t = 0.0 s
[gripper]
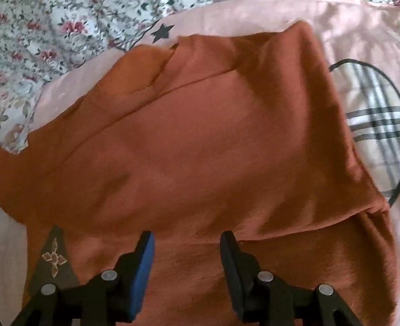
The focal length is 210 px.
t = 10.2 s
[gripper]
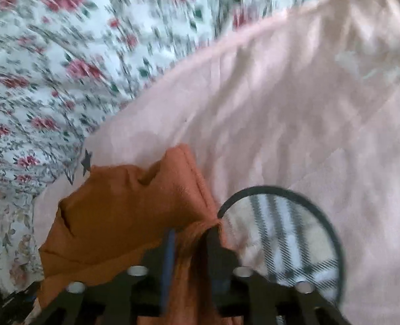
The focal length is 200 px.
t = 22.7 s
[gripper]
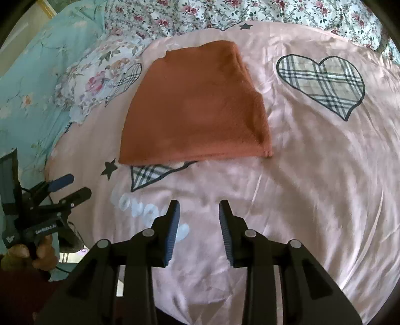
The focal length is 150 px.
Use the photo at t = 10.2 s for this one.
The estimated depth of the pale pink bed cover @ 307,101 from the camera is 133 mm.
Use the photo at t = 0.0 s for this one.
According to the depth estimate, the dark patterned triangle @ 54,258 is 225 mm from the camera.
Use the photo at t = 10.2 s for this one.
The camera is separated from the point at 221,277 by 75 mm.
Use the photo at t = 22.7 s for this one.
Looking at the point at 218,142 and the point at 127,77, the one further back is the point at 127,77.
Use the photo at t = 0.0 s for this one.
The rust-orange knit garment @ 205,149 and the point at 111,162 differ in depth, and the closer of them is the rust-orange knit garment @ 205,149.
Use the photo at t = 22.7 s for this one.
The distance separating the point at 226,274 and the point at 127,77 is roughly 620 mm.
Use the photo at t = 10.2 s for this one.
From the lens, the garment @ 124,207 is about 205 mm away.
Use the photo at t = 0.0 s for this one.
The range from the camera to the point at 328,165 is 149 mm.
